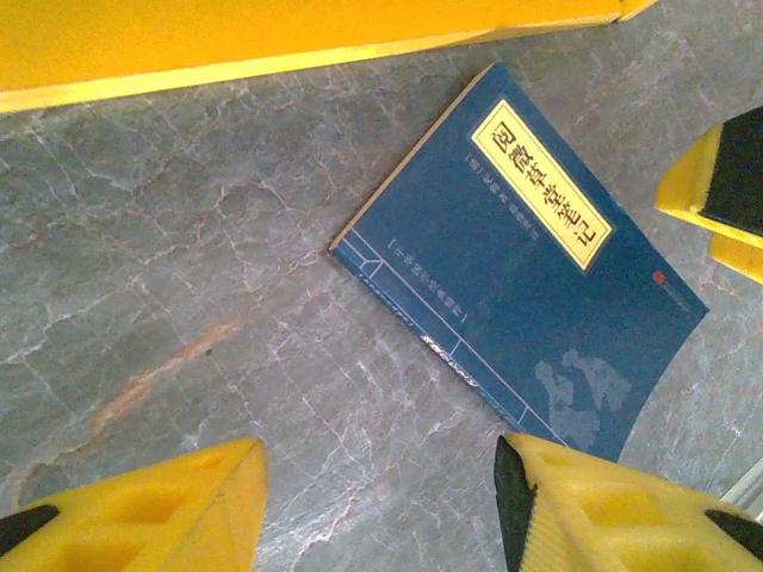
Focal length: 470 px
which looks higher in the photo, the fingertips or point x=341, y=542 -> the fingertips
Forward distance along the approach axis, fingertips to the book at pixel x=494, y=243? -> 13.4 cm
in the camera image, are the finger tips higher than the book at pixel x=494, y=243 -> no
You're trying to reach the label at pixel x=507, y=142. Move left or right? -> right
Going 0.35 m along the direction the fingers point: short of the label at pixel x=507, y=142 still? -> no
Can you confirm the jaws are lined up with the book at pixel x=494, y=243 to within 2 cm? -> no
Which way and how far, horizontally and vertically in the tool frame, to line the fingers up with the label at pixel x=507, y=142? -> right: 5.9 cm, up: 3.7 cm
